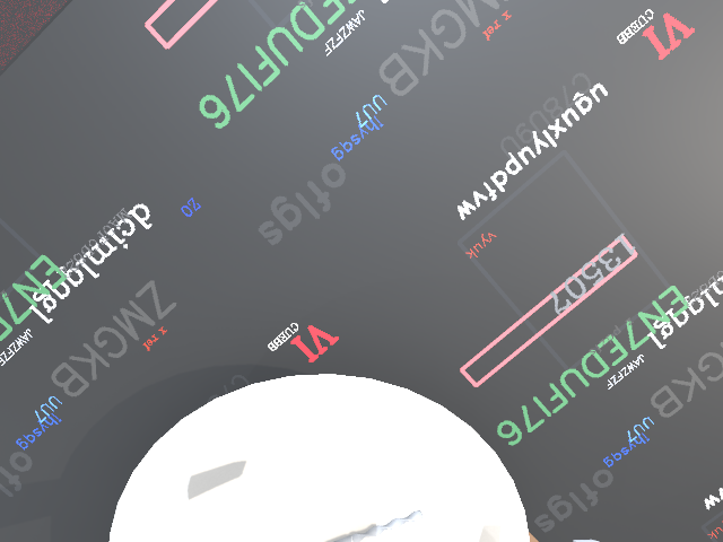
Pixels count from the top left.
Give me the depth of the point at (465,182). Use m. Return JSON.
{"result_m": 0.173}
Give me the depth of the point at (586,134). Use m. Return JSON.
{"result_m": 0.171}
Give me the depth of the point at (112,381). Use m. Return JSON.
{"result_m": 0.183}
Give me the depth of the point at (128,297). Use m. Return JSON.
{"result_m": 0.176}
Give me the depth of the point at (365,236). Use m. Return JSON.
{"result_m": 0.175}
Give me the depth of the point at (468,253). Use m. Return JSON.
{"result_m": 0.178}
